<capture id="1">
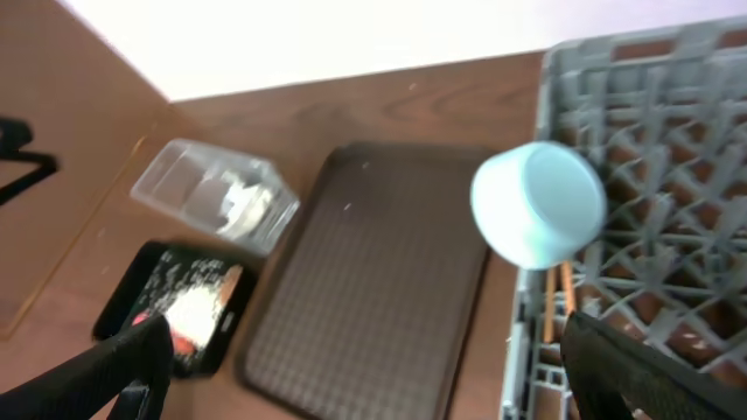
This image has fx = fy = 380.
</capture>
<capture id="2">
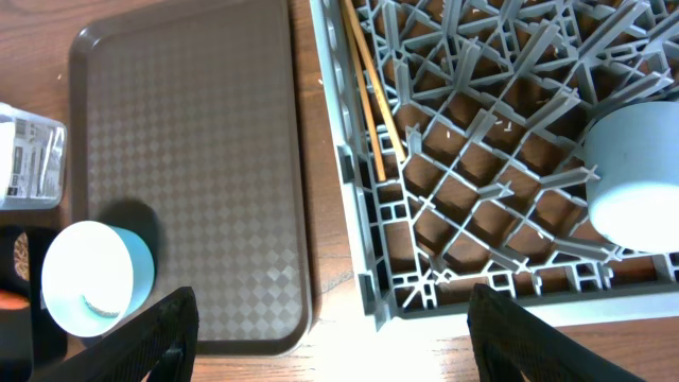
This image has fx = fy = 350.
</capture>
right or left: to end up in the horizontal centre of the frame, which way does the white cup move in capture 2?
Right
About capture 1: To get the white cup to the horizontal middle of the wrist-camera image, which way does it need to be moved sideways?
Left
